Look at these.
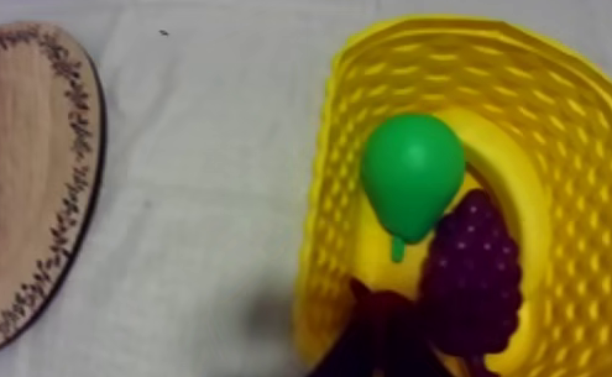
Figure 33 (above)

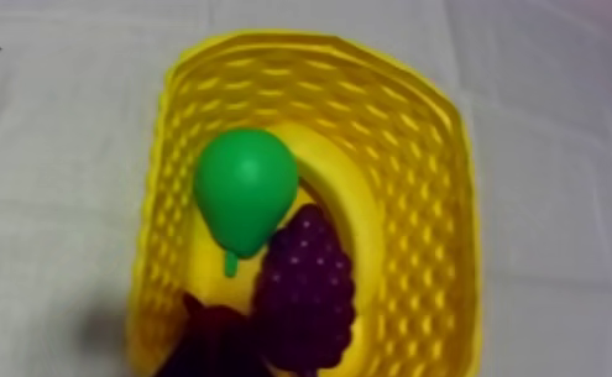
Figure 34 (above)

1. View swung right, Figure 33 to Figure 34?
Yes
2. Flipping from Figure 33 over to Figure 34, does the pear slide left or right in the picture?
Left
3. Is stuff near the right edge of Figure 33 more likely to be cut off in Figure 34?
No
